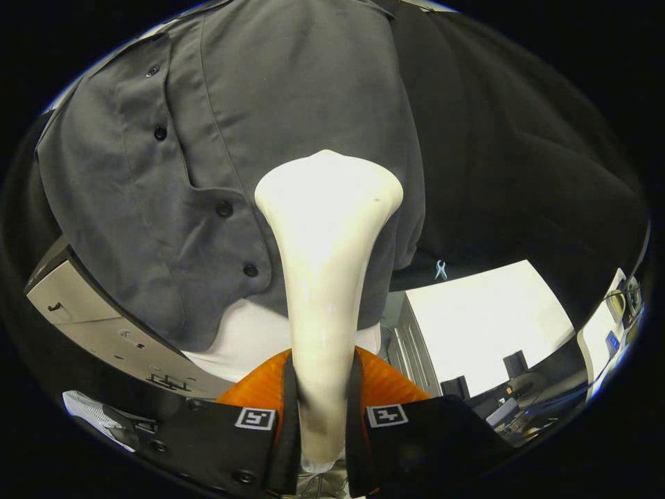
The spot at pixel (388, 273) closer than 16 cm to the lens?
no
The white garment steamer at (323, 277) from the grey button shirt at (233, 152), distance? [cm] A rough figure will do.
roughly 14 cm
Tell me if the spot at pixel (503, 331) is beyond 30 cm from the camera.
yes
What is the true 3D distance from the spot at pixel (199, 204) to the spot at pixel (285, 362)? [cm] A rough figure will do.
roughly 17 cm
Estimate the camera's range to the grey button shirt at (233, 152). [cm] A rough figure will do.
roughly 16 cm
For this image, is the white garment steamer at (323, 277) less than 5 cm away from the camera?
no
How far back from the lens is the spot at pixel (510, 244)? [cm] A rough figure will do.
roughly 99 cm
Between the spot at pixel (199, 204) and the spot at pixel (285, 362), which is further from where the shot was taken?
the spot at pixel (199, 204)
